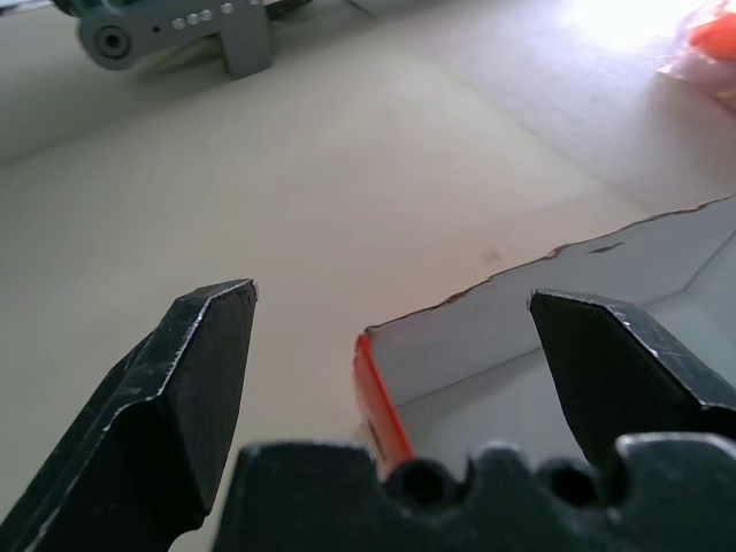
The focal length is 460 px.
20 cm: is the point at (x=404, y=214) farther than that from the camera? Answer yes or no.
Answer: Yes
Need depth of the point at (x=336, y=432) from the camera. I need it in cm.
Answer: About 19.0 cm
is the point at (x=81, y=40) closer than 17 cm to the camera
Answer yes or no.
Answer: No
